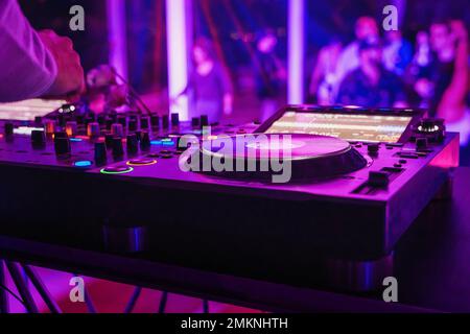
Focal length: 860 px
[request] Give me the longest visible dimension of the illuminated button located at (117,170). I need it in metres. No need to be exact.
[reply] 0.04 m
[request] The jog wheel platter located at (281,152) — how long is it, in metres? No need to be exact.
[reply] 0.19 m
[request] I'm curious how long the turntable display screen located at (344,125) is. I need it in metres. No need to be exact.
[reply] 0.20 m
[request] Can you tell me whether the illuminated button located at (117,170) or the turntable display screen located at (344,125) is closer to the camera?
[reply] the illuminated button
